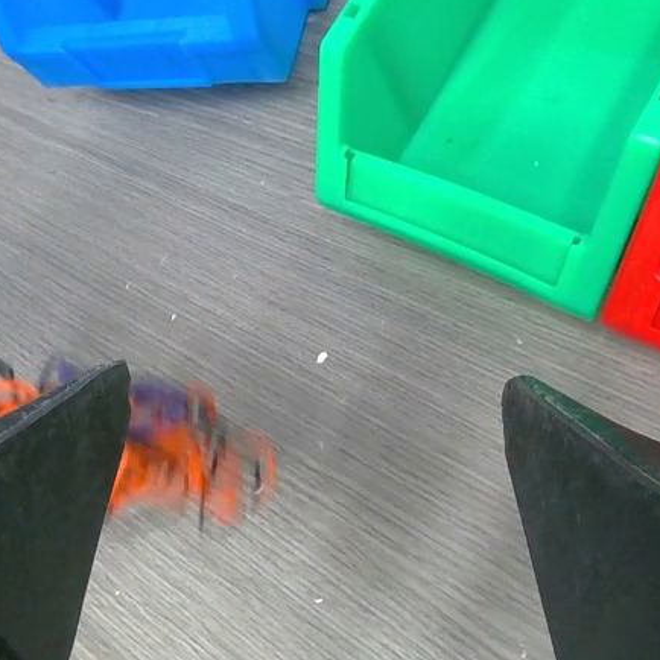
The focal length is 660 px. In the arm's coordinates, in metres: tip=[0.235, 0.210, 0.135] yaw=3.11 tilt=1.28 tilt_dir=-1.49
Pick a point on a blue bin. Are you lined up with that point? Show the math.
Blue bin: pixel (130, 34)
Where the gripper would land, going straight down: (427, 460)
Error right in the image ≈ -0.117 m
Error up in the image ≈ 0.194 m
Image right, in the arm's axes = (cos(yaw), sin(yaw)) = (cos(3.11), sin(3.11)) = (-1.000, 0.032)
Image up, in the arm's axes = (-sin(yaw), cos(yaw)) = (-0.032, -1.000)
Move = error right * image right + error up * image up = -0.117 * (-1.000, 0.032) + 0.194 * (-0.032, -1.000) = (0.111, -0.198) m
Goal = tip + move = (0.235, 0.210) + (0.111, -0.198) = (0.346, 0.012) m
Distance to move = sqrt(0.111^2 + (-0.198)^2) = 0.227 m
Lined up (within 0.02 m)? 0.227 >= 0.02, so no
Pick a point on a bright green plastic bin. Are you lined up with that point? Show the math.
Bright green plastic bin: pixel (520, 52)
Where the gripper would land, going straight down: (427, 460)
Error right in the image ≈ 0.054 m
Error up in the image ≈ 0.177 m
Image right, in the arm's axes = (cos(yaw), sin(yaw)) = (cos(3.11), sin(3.11)) = (-1.000, 0.032)
Image up, in the arm's axes = (-sin(yaw), cos(yaw)) = (-0.032, -1.000)
Move = error right * image right + error up * image up = 0.054 * (-1.000, 0.032) + 0.177 * (-0.032, -1.000) = (-0.060, -0.175) m
Goal = tip + move = (0.235, 0.210) + (-0.060, -0.175) = (0.175, 0.035) m
Distance to move = sqrt((-0.060)^2 + (-0.175)^2) = 0.185 m
Lined up (within 0.02 m)? 0.185 >= 0.02, so no
